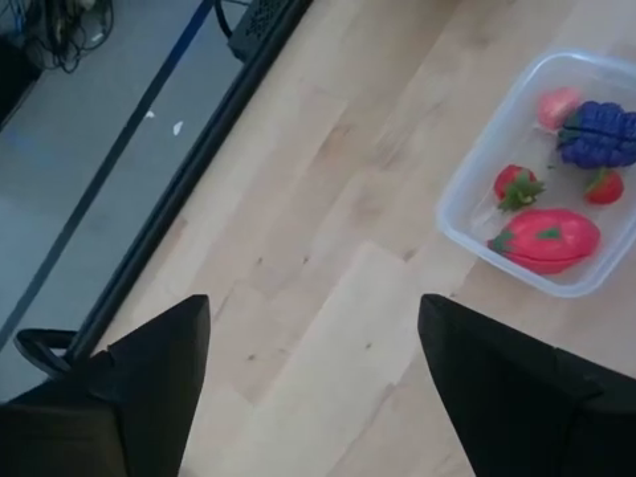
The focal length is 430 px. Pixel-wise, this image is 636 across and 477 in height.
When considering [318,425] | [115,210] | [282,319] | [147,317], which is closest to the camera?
[318,425]

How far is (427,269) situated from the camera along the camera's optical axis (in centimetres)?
38.9

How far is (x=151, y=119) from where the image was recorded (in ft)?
5.54

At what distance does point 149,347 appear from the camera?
73 mm

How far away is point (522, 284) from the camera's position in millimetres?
362

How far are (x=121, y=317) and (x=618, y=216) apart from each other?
49.1cm

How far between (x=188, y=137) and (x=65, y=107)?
2.556 ft

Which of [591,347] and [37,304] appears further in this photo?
[37,304]

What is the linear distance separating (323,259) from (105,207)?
5.016 feet

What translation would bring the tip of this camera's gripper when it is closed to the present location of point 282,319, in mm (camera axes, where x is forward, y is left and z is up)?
(310, 35, -60)

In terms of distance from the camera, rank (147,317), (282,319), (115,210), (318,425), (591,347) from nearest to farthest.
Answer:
(591,347) → (318,425) → (282,319) → (147,317) → (115,210)

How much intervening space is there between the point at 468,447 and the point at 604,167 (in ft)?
1.08

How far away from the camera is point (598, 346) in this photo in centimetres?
33.7

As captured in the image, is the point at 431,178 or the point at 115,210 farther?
the point at 115,210

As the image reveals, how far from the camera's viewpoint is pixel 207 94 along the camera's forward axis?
1612 mm

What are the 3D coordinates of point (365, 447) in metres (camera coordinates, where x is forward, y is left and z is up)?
(0.370, -0.040, -0.179)

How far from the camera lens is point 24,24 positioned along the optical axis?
2006mm

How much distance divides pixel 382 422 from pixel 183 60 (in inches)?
67.10

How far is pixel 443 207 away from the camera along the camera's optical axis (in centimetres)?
34.3

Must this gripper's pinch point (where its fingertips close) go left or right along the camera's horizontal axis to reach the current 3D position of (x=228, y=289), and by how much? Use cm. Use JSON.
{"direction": "left", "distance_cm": 9.5}

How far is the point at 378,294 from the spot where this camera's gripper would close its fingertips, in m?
0.29

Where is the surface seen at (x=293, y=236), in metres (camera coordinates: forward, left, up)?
(0.436, 0.026, 0.002)

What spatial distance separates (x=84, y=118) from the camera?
1.84 meters

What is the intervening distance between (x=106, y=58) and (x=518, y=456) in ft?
7.29

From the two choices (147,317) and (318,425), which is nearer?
(318,425)

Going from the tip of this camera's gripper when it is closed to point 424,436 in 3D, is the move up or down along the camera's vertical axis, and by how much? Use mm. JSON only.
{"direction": "down", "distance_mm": 143}

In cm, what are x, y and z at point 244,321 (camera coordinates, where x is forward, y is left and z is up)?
(43.2, 7.6, -8.4)
